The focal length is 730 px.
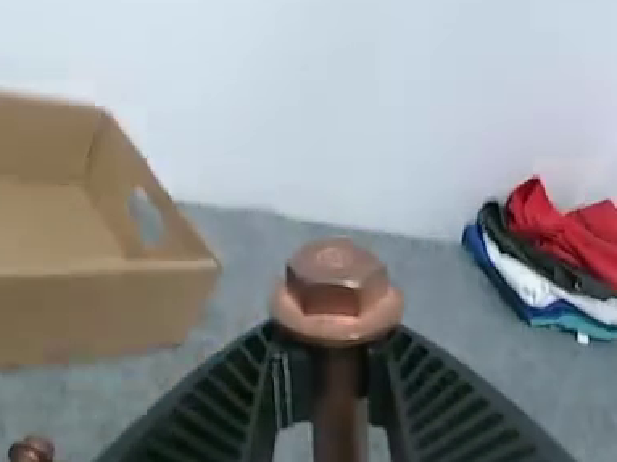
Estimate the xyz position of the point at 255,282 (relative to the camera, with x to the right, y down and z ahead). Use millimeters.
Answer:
(-40, 39, 565)

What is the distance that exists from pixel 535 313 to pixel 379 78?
282 mm

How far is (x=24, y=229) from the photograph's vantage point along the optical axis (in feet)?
1.629

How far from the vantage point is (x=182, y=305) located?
438 mm

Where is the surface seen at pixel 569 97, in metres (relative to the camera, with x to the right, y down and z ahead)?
(0.273, -0.140, 0.739)

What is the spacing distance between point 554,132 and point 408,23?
0.819 ft

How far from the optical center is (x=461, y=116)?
69.5 centimetres

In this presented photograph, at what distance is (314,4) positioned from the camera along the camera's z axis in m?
0.562

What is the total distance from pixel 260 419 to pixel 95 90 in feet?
1.558

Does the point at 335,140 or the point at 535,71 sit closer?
the point at 335,140

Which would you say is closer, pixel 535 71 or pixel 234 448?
pixel 234 448

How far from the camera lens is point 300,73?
1.952 feet

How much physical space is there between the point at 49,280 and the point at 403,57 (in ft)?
1.229

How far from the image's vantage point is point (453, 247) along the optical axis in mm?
795

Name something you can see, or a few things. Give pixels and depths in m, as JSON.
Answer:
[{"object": "copper bolt", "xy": [337, 293], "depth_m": 0.122}]

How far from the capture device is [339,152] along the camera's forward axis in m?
0.662

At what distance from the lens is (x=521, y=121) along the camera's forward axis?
73.2 cm
